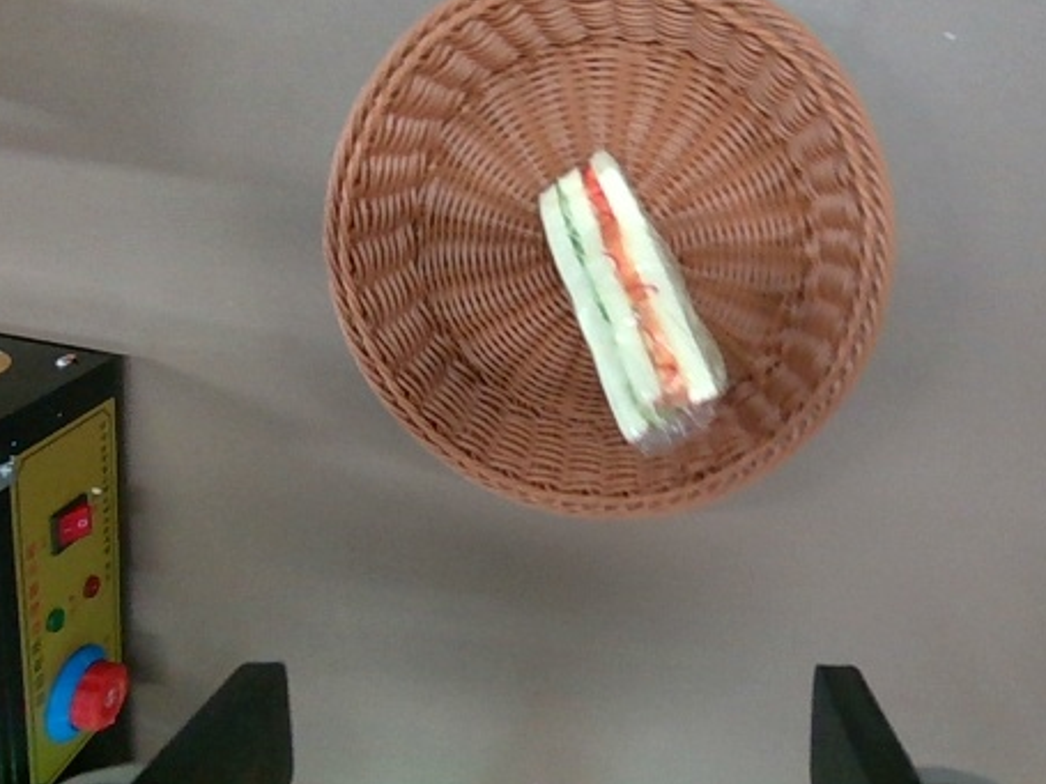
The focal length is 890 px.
Comparing the sandwich with the basket @ (x=647, y=58), which is smaller in real life?

the sandwich

On screen, must the sandwich move down or up to reach the basket @ (x=647, y=58)?

up

